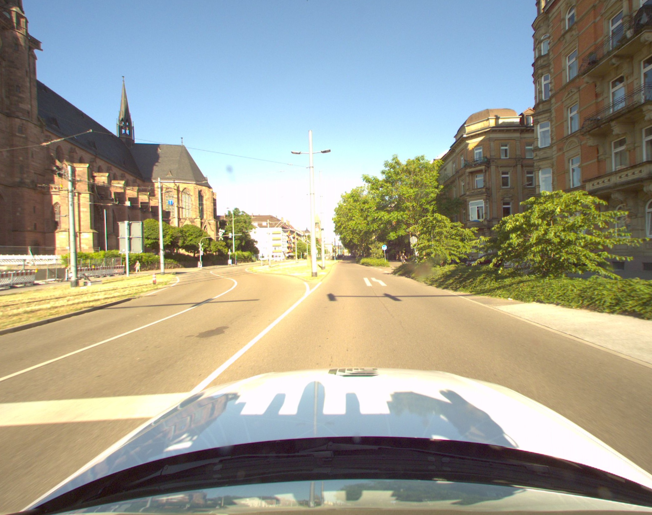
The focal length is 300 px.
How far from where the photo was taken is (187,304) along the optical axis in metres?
11.5

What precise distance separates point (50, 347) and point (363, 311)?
6.80 meters

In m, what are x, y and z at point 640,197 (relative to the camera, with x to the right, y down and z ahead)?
(16.79, -3.14, 14.68)

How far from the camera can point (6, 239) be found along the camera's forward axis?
4149 cm

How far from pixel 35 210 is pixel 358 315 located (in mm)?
54856

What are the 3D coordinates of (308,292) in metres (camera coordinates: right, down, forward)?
(-0.70, 1.45, 12.83)

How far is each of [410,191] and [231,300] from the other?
30304 mm

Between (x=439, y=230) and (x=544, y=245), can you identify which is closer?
(x=544, y=245)

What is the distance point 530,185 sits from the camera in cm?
3439

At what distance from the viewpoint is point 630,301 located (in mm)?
6118

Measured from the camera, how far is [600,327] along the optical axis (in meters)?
5.48

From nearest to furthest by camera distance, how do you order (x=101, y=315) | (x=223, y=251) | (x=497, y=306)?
(x=497, y=306) → (x=101, y=315) → (x=223, y=251)

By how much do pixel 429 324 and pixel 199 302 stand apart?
8.74 m

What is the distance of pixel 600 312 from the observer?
6.65 metres

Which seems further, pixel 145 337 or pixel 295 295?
pixel 295 295

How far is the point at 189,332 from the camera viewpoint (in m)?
6.76

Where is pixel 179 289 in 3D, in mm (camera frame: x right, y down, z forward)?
(-8075, 1775, 17523)

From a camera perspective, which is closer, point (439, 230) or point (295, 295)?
point (295, 295)

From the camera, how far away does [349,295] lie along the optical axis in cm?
1163

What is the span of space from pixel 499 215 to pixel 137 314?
121ft

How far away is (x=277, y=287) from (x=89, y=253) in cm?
3472

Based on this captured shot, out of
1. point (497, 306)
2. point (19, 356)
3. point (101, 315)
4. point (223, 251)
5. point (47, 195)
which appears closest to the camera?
point (19, 356)

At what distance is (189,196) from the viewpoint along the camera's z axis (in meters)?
78.8
